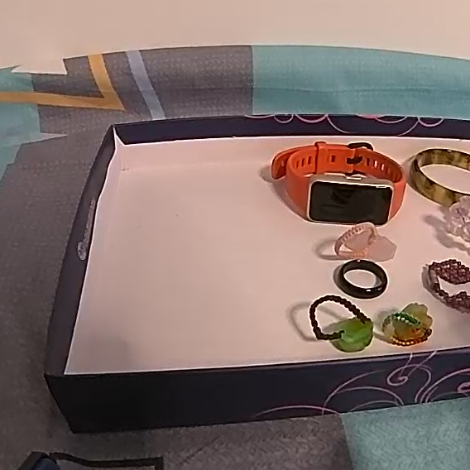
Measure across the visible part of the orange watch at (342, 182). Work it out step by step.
True span ≈ 6.1 cm
Edges: (284, 181), (404, 185)
Span in the image = √((404 − 284)² + (185 − 181)²) = 120 px
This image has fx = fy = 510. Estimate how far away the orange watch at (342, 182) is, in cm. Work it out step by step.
Depth = focal length × true span ÷ span in the image = 510 × 6.1 ÷ 120 = 25.9 cm
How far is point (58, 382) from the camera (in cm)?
14.6
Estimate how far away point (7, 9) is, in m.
0.302
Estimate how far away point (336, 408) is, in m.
0.172
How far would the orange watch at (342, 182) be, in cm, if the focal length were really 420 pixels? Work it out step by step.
Depth = focal length × true span ÷ span in the image = 420 × 6.1 ÷ 120 = 21.4 cm
